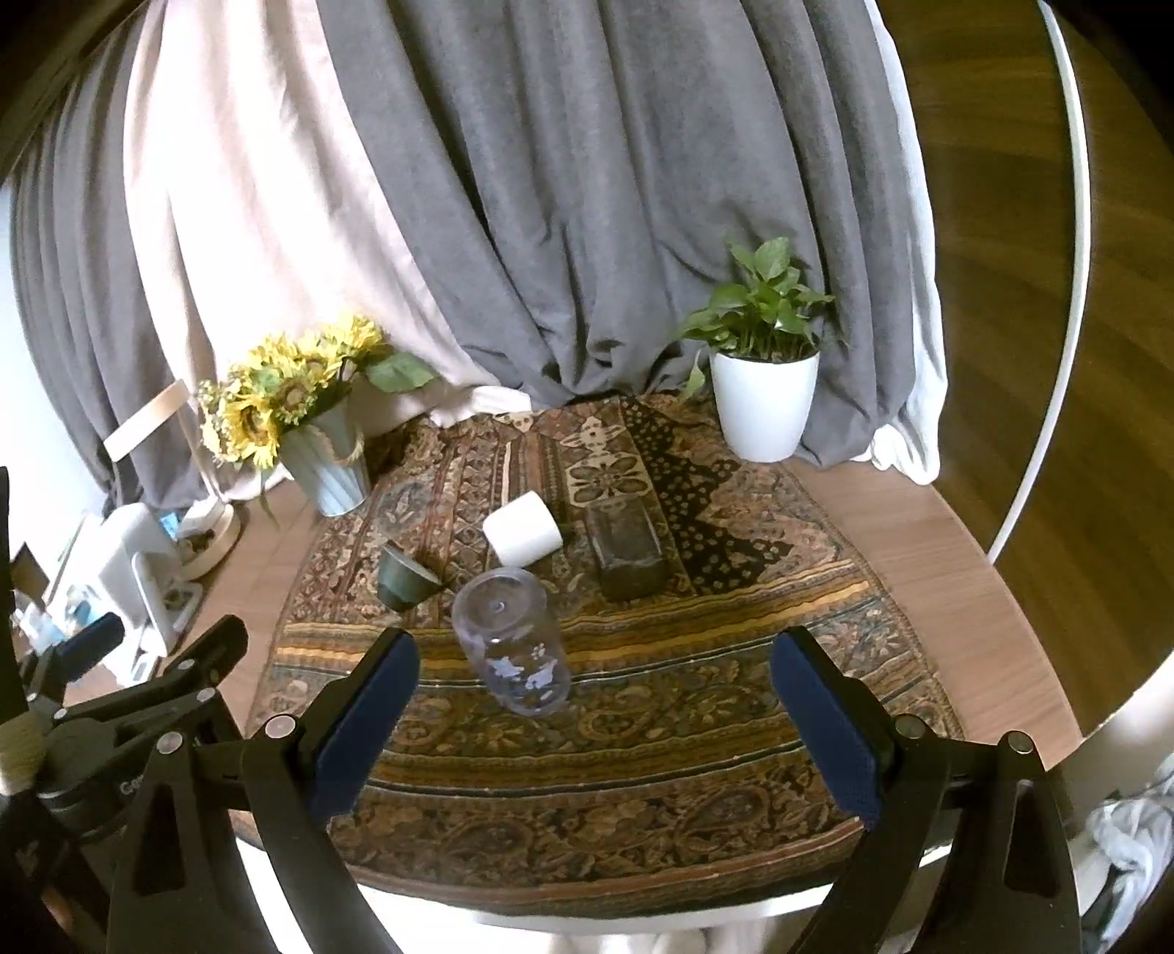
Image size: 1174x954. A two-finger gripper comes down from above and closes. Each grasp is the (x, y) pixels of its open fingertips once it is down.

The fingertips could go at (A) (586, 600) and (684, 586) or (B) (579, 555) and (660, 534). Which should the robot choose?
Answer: B

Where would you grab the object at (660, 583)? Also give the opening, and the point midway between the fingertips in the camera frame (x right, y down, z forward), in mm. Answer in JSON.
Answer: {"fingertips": [[580, 557], [667, 547]], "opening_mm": 88, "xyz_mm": [30, 48, 446]}

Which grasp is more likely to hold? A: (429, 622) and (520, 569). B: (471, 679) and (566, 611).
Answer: B

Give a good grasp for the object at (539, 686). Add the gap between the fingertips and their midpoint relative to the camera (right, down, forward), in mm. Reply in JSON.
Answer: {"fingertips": [[451, 656], [565, 606]], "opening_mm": 87, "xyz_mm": [-58, 87, 298]}

